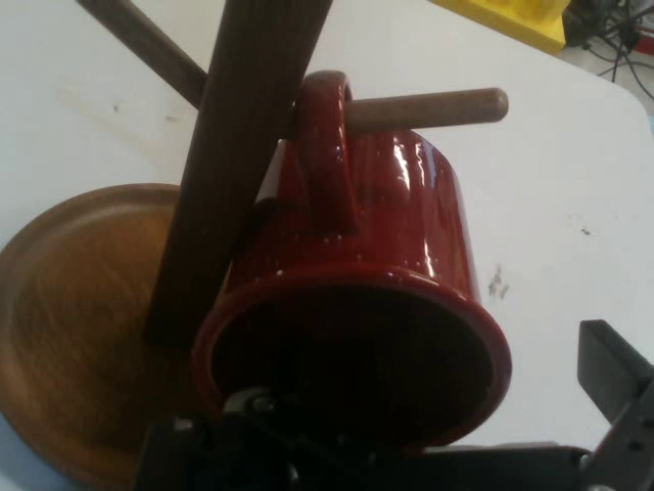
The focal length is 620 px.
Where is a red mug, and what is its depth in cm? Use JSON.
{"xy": [348, 311], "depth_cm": 23.1}
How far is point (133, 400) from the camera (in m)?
0.243
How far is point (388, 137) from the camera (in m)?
0.211
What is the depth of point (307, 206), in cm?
18.3
